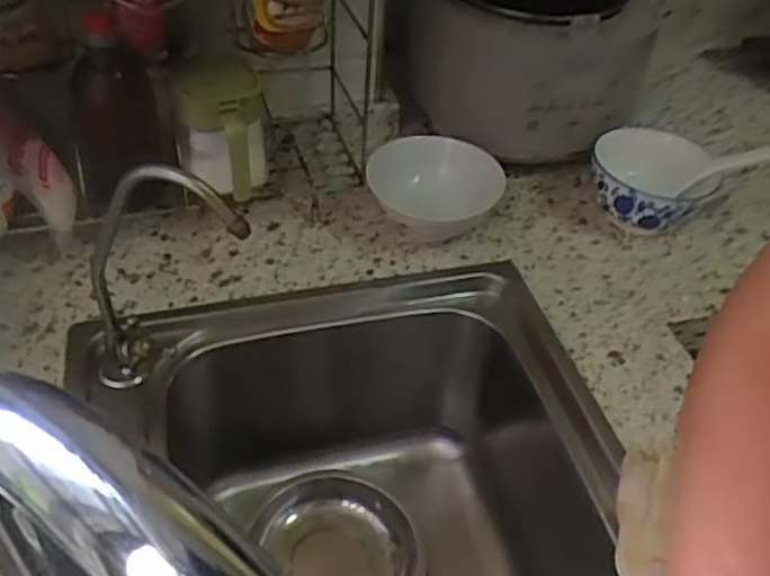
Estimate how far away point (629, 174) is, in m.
0.741
